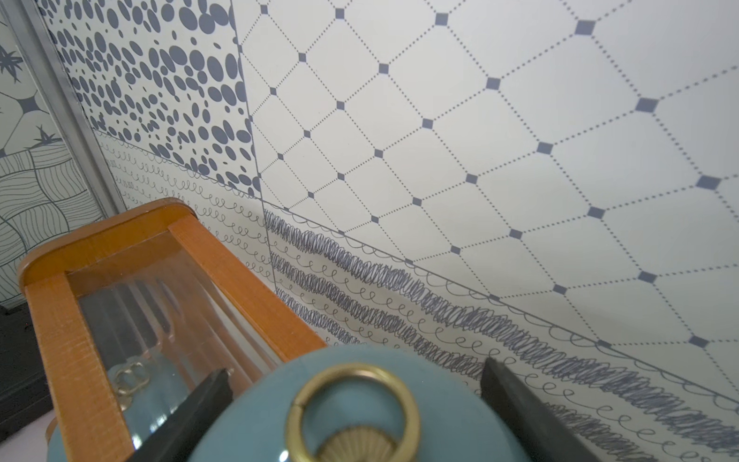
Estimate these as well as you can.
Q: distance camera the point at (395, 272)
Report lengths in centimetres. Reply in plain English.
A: It's roughly 28.1 cm from the lens.
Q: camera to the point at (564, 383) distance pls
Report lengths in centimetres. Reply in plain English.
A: That's 24.8 cm.
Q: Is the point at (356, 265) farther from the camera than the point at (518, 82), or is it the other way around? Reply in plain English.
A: The point at (356, 265).
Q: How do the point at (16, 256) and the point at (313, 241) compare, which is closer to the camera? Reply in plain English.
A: It's the point at (313, 241).
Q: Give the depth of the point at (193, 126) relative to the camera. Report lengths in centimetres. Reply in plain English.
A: Somewhere near 33.0 cm.
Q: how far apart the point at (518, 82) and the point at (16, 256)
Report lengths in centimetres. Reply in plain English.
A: My estimate is 70.9 cm.
